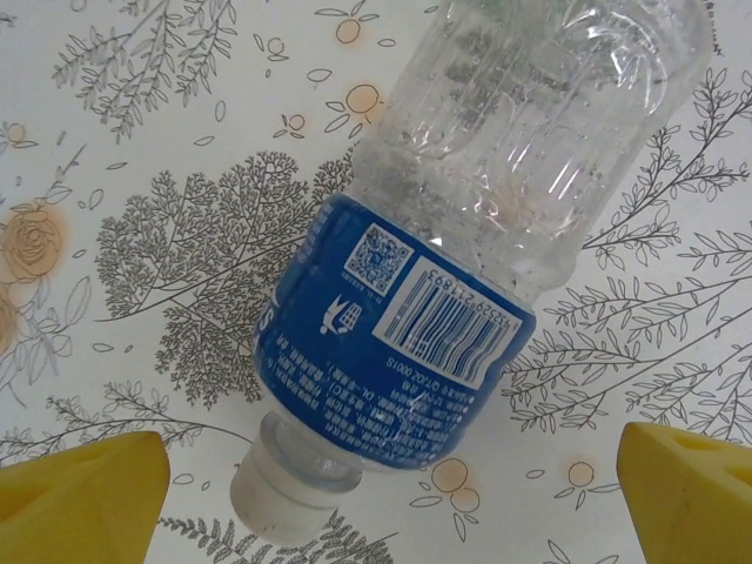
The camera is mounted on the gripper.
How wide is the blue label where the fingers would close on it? 5.6 centimeters
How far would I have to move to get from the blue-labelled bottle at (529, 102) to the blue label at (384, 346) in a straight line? 10.3 centimeters
